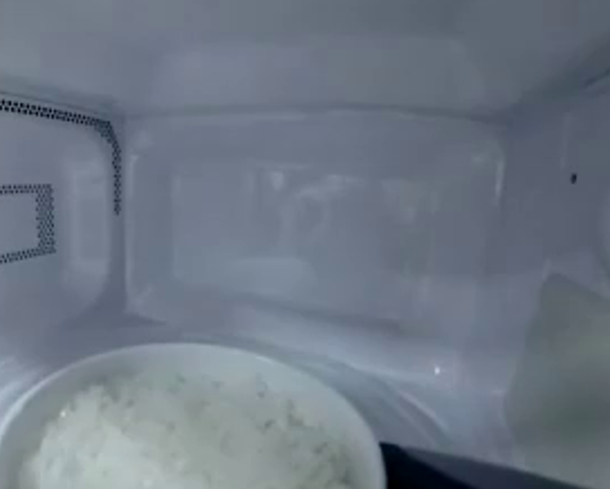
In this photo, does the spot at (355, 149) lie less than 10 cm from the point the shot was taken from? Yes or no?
no
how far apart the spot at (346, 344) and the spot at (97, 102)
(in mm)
roughly 269 mm
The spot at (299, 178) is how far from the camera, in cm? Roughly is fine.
roughly 26 cm
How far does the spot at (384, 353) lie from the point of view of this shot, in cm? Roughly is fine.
roughly 26 cm
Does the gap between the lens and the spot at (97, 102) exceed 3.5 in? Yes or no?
yes
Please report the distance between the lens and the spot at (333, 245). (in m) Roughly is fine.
roughly 0.26 m
